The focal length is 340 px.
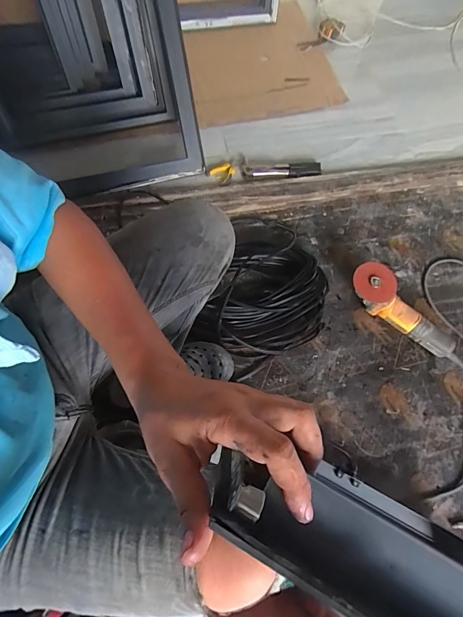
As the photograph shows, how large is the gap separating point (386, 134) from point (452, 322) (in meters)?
0.68

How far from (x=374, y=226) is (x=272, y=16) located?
40.81 inches

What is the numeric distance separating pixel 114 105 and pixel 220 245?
0.93 m

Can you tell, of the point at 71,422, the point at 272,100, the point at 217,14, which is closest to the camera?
the point at 71,422

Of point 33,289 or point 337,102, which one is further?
point 337,102

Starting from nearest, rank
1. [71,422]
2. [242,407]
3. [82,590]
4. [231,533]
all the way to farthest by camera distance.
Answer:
[231,533] → [242,407] → [82,590] → [71,422]

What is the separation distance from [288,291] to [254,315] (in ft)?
0.36

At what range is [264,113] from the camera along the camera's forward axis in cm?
117.9

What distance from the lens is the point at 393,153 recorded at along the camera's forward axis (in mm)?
1106

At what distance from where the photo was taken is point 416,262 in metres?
0.94

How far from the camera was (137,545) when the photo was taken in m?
0.34

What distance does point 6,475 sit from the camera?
1.020ft

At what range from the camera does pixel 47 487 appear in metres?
0.39

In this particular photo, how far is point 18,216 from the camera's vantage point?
28.7 centimetres

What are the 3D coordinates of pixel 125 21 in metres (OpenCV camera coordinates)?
(-0.298, -0.810, 0.958)

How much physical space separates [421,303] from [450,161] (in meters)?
0.53

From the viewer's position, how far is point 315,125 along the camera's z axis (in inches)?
45.25

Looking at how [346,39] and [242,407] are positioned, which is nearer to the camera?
[242,407]

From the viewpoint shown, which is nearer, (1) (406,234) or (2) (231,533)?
(2) (231,533)

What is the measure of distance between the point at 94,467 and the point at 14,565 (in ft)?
0.36

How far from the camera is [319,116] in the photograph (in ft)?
3.78

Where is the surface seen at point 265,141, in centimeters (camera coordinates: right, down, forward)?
(11.3, -54.9, 111.7)

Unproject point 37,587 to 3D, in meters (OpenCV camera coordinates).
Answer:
(-0.198, 0.284, 0.346)
